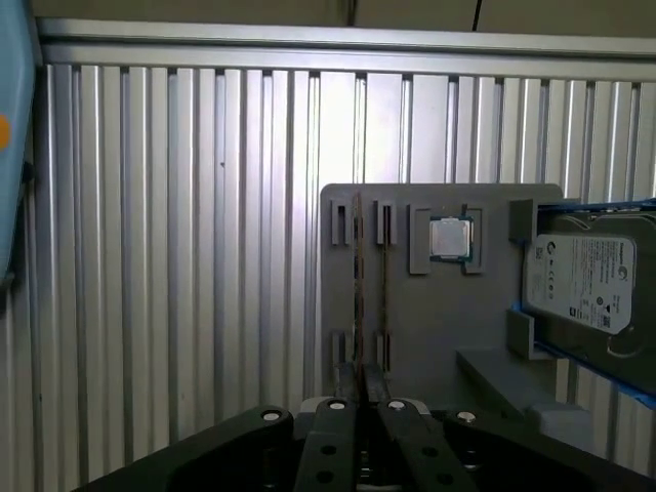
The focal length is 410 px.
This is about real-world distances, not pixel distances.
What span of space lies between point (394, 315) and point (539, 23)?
275mm

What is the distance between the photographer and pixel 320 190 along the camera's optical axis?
34.0 cm

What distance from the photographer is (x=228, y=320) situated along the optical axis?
1.135 ft

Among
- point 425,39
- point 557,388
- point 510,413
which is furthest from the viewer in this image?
point 557,388

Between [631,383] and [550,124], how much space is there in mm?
216

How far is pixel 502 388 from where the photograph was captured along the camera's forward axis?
0.874ft

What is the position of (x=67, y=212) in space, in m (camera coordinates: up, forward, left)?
(0.031, 0.337, 0.219)

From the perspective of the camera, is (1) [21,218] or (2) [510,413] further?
(1) [21,218]

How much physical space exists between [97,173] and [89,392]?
0.616 feet

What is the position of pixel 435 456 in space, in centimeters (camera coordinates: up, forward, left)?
(-4.6, 9.0, -2.4)

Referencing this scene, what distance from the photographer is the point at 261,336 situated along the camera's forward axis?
347 millimetres

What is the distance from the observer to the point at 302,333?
34.8 centimetres

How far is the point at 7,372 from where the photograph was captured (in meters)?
0.346

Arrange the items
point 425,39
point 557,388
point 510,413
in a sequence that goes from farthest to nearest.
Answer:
point 557,388
point 425,39
point 510,413

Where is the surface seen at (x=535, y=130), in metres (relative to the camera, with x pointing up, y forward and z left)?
(0.101, 0.341, -0.176)

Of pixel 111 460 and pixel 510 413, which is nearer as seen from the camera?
pixel 510 413

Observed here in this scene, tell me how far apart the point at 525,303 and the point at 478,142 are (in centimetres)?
14.0

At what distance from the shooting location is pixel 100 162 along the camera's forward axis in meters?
0.335

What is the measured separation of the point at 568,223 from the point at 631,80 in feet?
0.549

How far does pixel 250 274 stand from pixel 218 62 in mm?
177

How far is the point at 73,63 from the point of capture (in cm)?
33.0

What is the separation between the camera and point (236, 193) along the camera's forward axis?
339 mm

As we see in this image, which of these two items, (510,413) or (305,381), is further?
(305,381)
